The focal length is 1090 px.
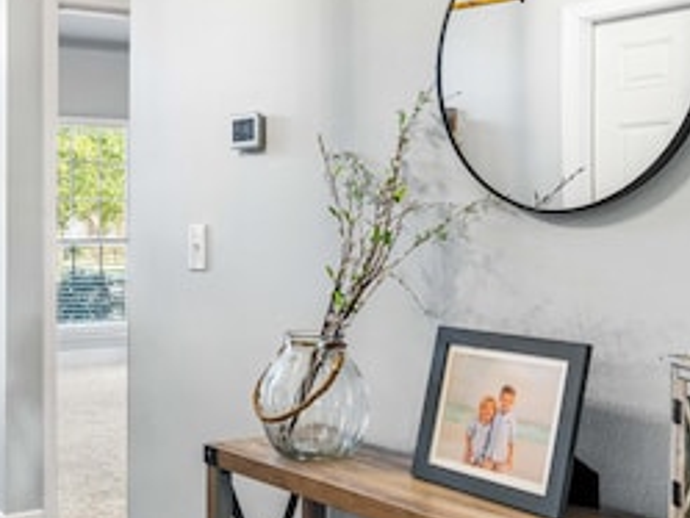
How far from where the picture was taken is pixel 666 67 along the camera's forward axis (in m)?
1.77

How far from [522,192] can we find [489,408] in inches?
14.9

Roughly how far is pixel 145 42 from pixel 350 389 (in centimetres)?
134

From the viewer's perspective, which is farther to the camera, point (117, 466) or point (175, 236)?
point (117, 466)

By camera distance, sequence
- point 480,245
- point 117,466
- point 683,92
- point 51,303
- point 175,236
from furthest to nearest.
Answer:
point 117,466 > point 51,303 > point 175,236 > point 480,245 > point 683,92

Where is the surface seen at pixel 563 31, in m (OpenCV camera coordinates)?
(0.36, -0.38, 1.92)

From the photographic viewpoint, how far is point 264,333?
8.54 feet

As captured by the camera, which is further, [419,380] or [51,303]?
[51,303]

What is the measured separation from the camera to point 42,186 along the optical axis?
153 inches

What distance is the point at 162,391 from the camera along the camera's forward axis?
295 centimetres

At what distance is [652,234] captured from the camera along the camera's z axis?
71.5 inches

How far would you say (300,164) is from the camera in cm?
249

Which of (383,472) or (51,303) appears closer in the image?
(383,472)

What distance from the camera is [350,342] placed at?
238cm

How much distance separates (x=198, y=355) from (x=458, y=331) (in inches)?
40.1

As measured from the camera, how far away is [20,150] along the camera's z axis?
3828 millimetres

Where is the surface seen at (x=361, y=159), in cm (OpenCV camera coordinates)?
(3, -21, 233)

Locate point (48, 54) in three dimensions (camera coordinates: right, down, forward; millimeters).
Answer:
(-1079, -753, 3871)

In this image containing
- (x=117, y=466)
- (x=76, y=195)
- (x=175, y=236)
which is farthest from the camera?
(x=76, y=195)

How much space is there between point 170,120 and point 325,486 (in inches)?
50.8

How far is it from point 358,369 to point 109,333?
701 cm

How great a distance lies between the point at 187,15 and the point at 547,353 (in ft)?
4.82

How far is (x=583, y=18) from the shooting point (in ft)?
6.17
